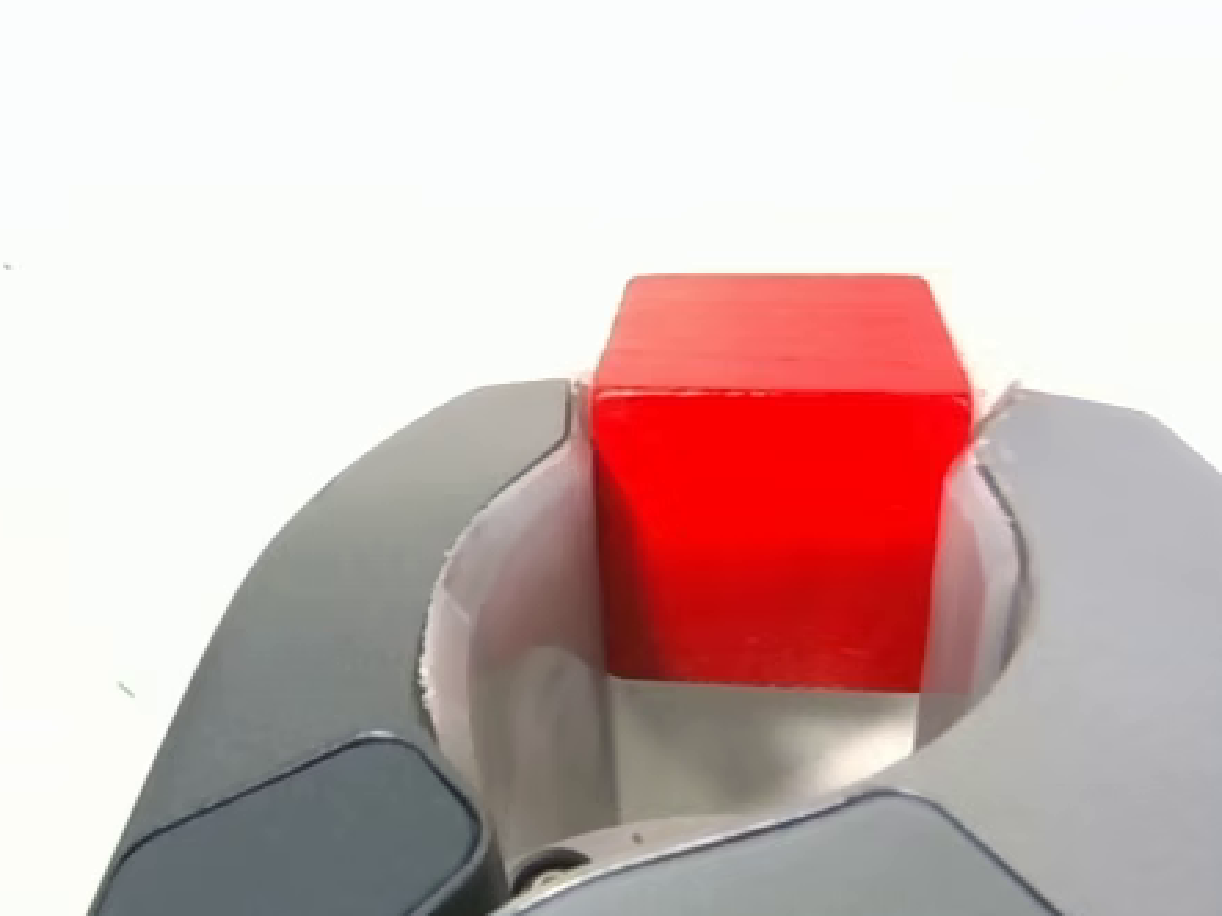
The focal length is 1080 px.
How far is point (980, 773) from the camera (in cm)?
6.4
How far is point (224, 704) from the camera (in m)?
0.078
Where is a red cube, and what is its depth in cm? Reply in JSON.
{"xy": [779, 417], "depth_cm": 10.2}
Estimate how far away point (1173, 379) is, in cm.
14.6
